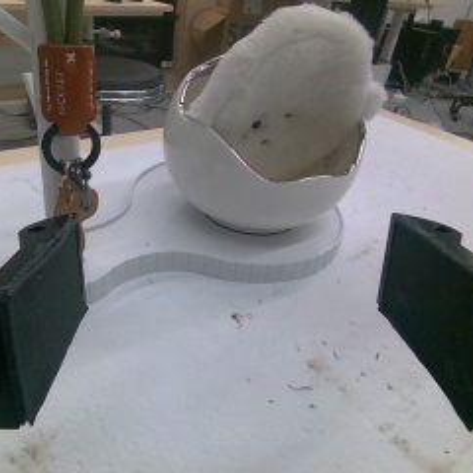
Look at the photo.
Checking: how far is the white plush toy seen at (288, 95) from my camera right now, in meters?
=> 0.256 m
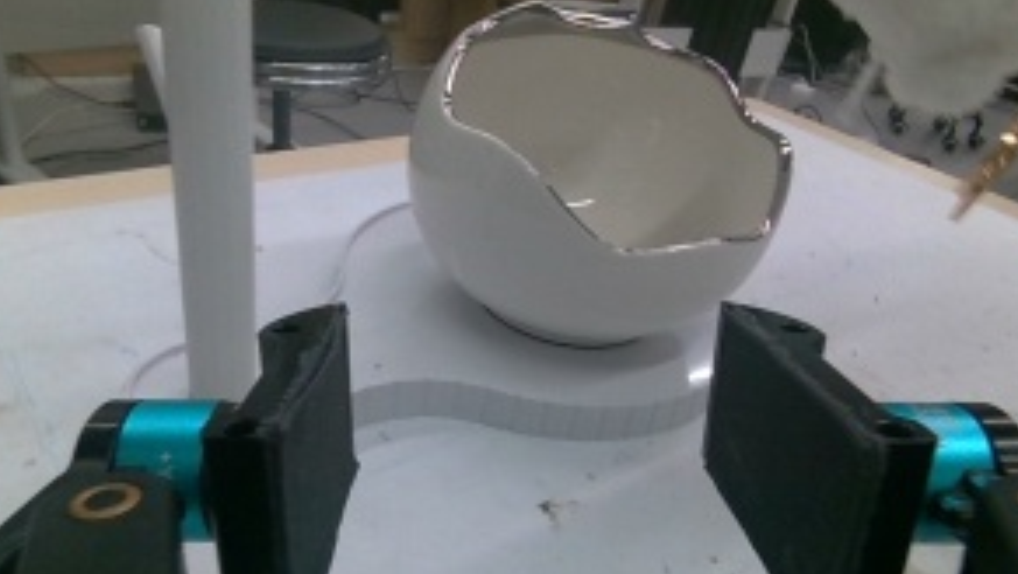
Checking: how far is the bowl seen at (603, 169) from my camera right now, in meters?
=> 0.330 m
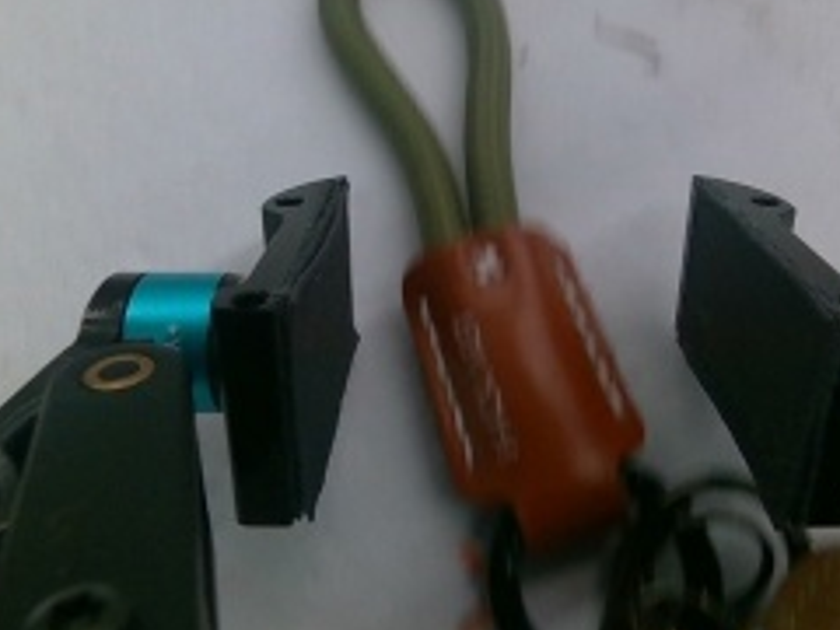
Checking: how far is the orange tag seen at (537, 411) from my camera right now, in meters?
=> 0.100 m
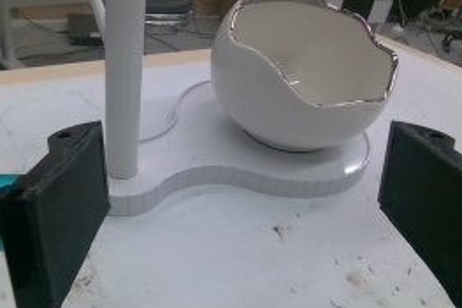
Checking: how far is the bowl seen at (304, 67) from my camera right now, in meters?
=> 0.340 m
